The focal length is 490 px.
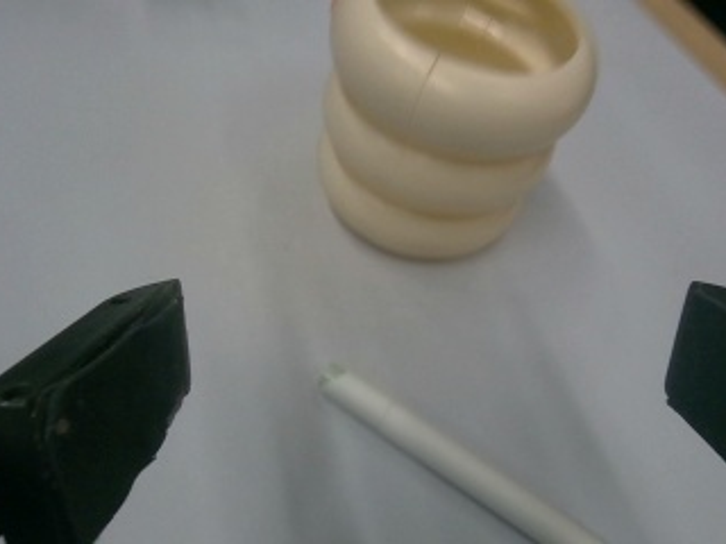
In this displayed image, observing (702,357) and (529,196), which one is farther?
(529,196)

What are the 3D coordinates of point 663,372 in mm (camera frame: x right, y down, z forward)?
(139, 47, 222)

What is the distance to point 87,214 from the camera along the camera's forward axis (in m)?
0.222

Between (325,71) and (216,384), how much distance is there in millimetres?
201

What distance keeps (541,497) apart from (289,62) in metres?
0.266

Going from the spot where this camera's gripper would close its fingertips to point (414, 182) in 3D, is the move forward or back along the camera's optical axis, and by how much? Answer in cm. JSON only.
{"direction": "forward", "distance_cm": 7.8}

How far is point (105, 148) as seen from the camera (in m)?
0.243

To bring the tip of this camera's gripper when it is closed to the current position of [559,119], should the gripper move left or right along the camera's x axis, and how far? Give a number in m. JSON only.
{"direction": "right", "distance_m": 0.057}

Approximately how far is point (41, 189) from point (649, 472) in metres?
0.290

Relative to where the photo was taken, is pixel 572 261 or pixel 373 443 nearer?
pixel 373 443

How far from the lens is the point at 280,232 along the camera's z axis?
23.2 centimetres

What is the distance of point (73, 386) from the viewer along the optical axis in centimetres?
6.0

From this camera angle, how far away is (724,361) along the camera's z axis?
7.6 centimetres

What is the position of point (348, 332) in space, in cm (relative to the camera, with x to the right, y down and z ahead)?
(-0.6, 2.6, 21.0)

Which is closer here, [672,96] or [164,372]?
[164,372]

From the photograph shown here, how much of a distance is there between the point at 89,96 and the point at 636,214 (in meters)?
0.305

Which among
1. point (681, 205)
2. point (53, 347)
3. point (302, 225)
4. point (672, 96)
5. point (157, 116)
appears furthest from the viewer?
point (672, 96)

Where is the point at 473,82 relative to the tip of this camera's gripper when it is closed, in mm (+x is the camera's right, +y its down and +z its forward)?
(24, -67, 45)

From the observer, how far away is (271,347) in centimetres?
20.1

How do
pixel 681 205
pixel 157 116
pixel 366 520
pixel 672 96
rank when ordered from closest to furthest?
pixel 366 520 < pixel 157 116 < pixel 681 205 < pixel 672 96

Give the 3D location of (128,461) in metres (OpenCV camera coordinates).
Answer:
(-0.033, 0.027, 0.070)

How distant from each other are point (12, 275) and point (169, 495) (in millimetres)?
112

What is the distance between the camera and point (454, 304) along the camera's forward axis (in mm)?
226

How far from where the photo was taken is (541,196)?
0.891 ft

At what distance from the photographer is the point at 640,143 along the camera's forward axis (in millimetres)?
311

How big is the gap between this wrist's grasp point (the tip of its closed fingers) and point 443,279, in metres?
0.123

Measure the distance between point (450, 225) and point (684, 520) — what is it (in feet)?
0.486
